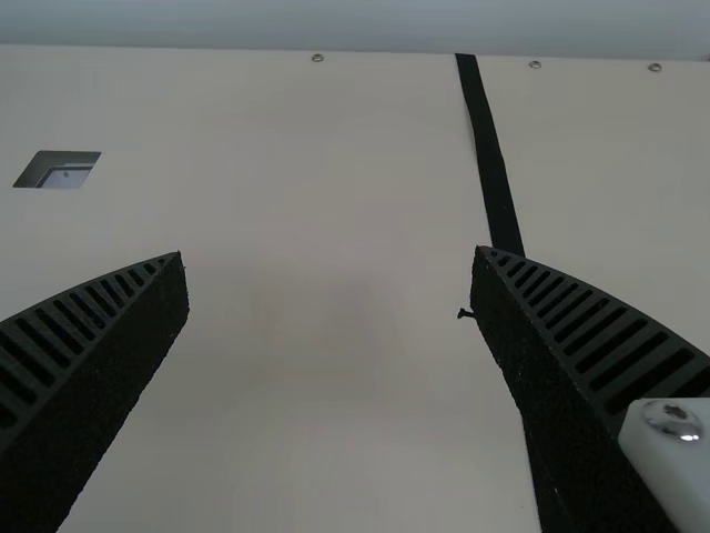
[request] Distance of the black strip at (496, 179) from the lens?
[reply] About 384 millimeters
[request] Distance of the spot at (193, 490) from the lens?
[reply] About 236 millimeters
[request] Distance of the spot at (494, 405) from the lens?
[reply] About 265 millimeters
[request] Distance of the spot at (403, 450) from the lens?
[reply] About 250 millimeters
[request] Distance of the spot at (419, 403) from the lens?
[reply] About 266 millimeters
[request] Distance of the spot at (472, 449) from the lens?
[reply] About 250 millimeters
